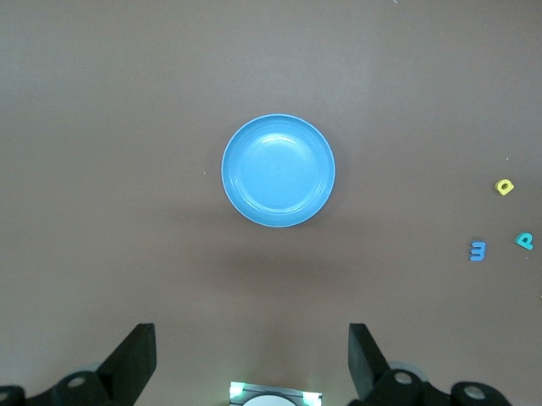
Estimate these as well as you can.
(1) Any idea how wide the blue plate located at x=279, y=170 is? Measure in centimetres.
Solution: 19.9
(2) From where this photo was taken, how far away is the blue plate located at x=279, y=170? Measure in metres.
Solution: 0.586
